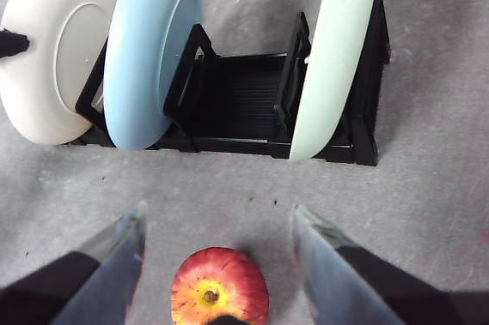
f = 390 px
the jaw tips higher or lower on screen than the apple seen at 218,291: higher
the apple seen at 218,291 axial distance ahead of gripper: 0.101 m
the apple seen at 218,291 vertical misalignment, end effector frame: down by 0.125 m
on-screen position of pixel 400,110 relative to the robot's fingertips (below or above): above
